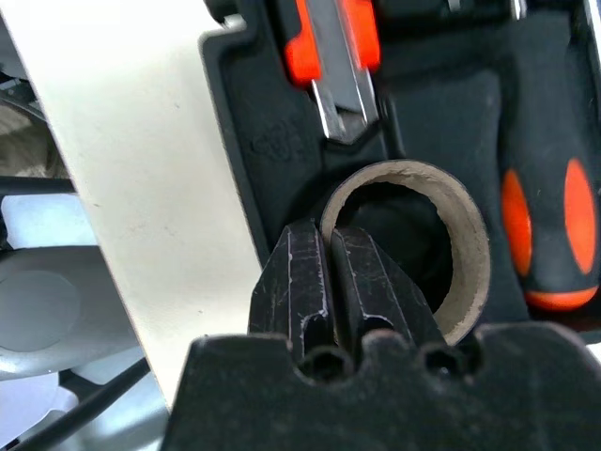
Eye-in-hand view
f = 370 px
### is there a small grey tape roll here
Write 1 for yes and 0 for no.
1

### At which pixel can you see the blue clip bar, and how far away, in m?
I can't spot any blue clip bar.

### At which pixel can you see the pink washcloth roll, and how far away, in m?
I don't see any pink washcloth roll in this image.

